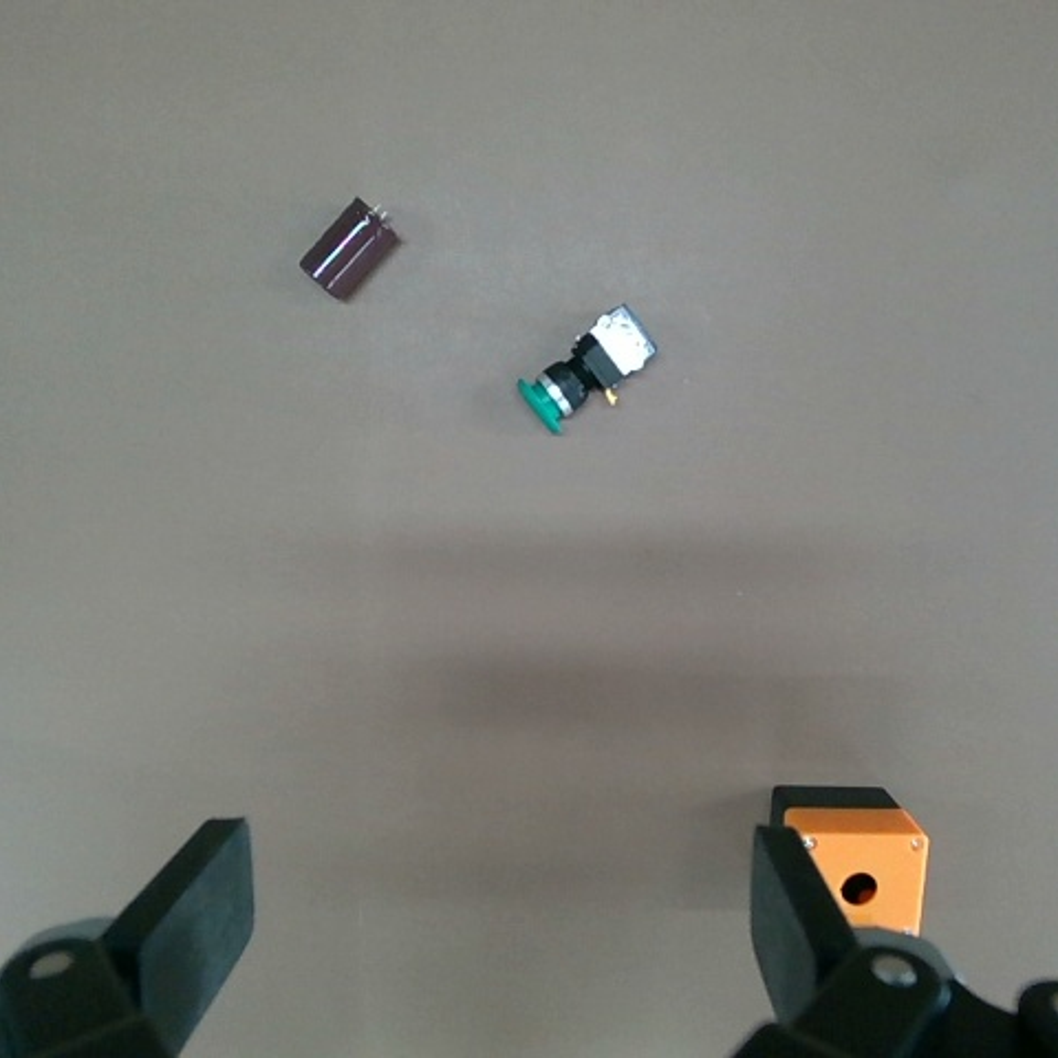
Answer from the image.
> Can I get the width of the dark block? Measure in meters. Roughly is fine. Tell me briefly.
0.03 metres
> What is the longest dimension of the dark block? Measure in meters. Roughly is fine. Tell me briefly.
Somewhere around 0.05 metres.
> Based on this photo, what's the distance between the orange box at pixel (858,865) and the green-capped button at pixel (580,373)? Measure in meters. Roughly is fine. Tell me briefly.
Close to 0.33 metres.
